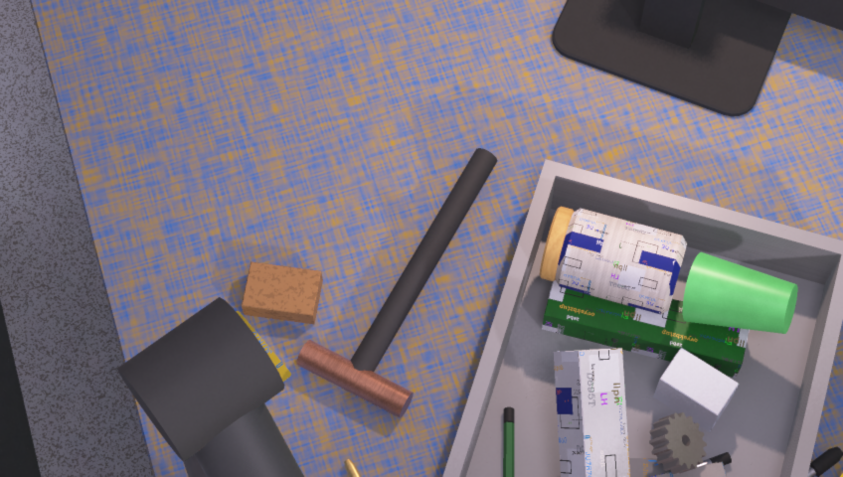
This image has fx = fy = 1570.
Relative to the camera, the gear @ [678, 443] sits at a depth of 137 centimetres.
The distance separating the surface at [105, 391] and the jar @ [612, 258] is roughly 120 centimetres.
Along the camera's viewing axis, the surface at [158, 312] is 151 centimetres out.
The estimated distance from the surface at [401, 332] to the plug @ [825, 461] is 41 centimetres.
From where the picture was taken, the hammer @ [400, 302] is about 148 centimetres away.
